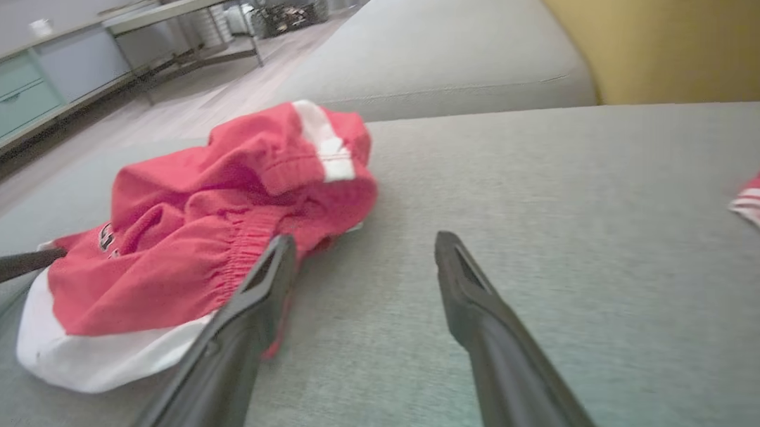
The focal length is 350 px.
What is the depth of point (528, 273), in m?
0.181
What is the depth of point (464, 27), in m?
0.637
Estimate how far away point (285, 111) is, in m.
0.205
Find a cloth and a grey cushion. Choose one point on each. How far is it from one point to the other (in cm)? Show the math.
Cloth: at (123, 302), depth ≈ 16.2 cm
Grey cushion: at (454, 46), depth ≈ 57.9 cm
Offset across the image ≈ 42.5 cm
Depth offset = 57.9 - 16.2 = 41.7 cm
Total distance = √(offset across the image² + depth offset²) = √(42.5² + 41.7²) = 59.5 cm
